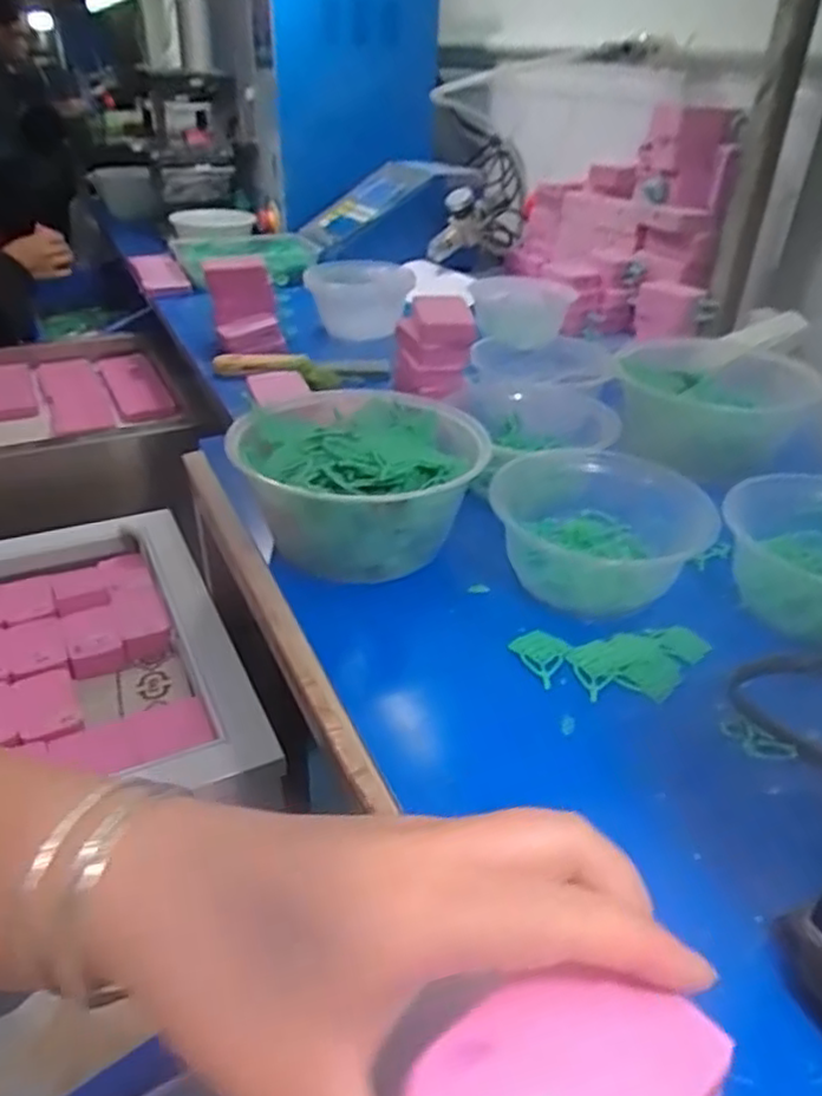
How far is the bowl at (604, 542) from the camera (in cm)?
48.2
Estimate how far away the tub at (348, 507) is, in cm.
50.1
